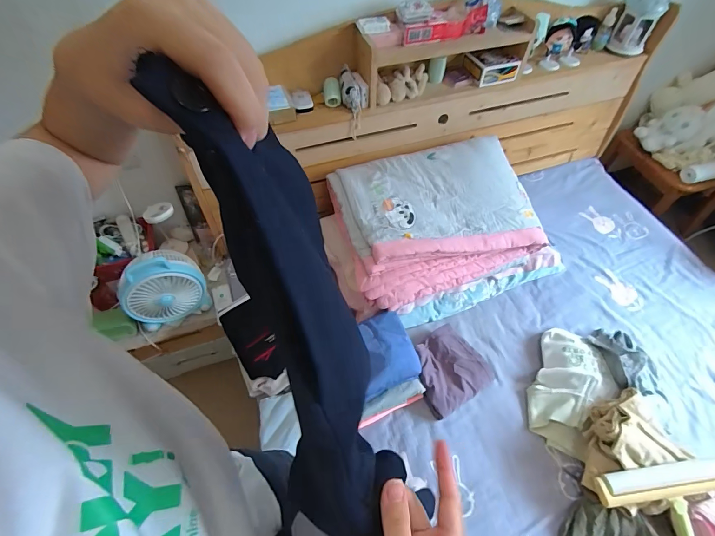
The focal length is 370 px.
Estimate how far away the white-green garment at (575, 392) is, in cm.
96.7
